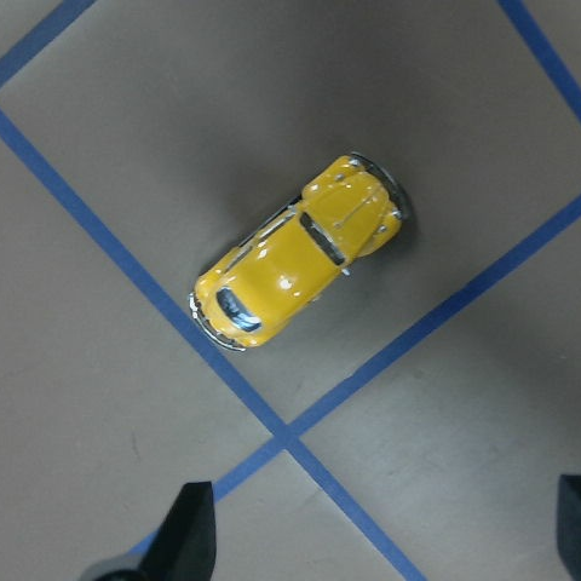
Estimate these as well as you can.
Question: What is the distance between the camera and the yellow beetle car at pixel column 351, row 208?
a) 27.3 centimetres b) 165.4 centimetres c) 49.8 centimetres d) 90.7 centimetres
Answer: a

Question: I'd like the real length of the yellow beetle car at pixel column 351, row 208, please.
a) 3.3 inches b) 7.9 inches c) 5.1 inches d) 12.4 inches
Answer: c

